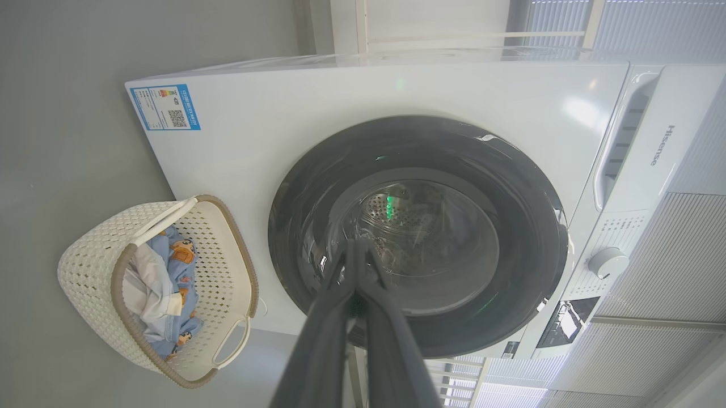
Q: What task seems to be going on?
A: Doing laundry
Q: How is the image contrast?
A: Low and slightly hazy
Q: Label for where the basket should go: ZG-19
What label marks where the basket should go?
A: The basket should go to ZG-19.
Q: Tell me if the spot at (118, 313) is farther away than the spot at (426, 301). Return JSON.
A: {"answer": false}
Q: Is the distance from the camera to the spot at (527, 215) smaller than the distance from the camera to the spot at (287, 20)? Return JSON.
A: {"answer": true}
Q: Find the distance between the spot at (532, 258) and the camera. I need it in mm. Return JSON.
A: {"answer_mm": 419}
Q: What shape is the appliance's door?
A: Round
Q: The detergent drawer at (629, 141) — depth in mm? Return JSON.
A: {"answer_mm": 340}
